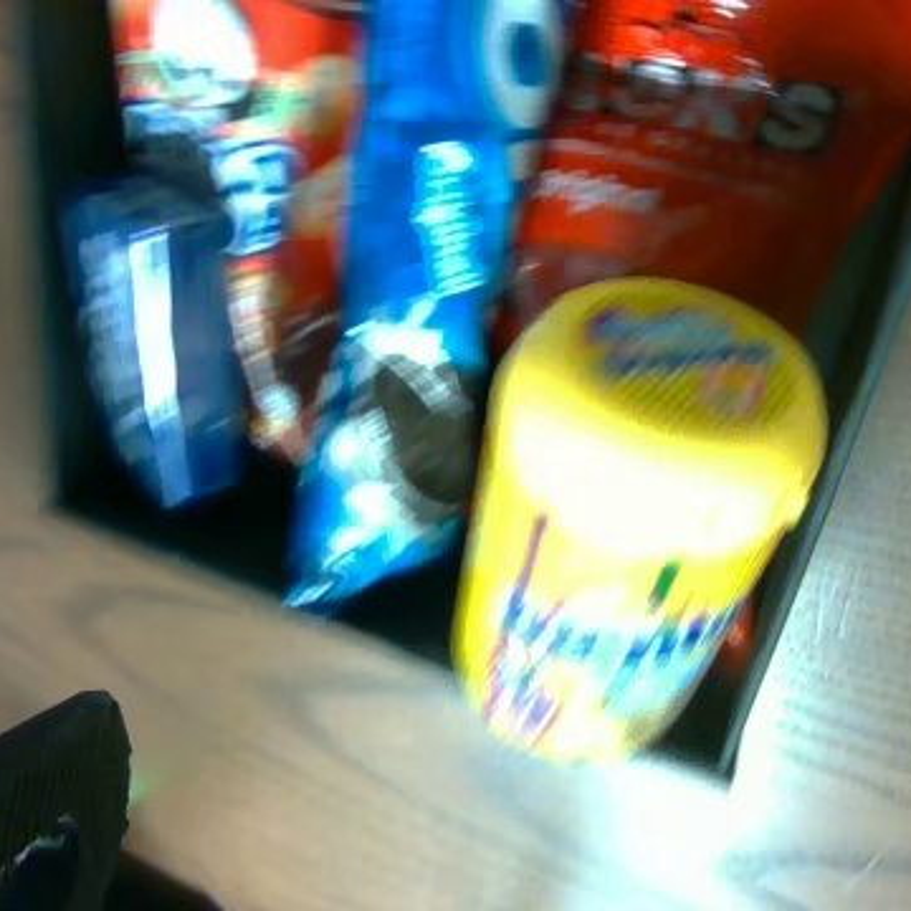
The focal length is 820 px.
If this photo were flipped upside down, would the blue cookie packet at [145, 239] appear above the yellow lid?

No

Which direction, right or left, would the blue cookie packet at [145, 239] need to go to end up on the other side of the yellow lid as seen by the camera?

Right

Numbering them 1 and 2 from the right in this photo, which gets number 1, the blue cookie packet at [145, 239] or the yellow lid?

The yellow lid

